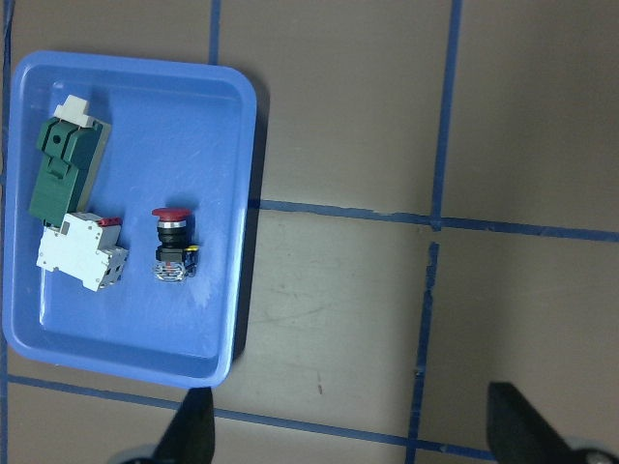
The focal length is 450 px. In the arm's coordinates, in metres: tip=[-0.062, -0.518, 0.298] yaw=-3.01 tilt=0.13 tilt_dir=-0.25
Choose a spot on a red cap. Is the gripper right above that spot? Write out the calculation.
Red cap: at (168, 215)
Spot straight below the gripper: (363, 269)
Offset right in the picture: about -0.196 m
Offset up in the picture: about 0.062 m
Picture right, in the arm's axes = (cos(yaw), sin(yaw)) = (cos(-3.01), sin(-3.01)) = (-0.991, -0.131)
Picture up, in the arm's axes = (-sin(yaw), cos(yaw)) = (0.131, -0.991)
Move = offset right * picture right + offset up * picture up = -0.196 * (-0.991, -0.131) + 0.062 * (0.131, -0.991) = (0.202, -0.036) m
Target = tip + move = (-0.062, -0.518) + (0.202, -0.036) = (0.140, -0.554) m
Length of the move = sqrt(0.202^2 + (-0.036)^2) = 0.205 m
Lined up (within 0.02 m)? 0.205 >= 0.02, so no
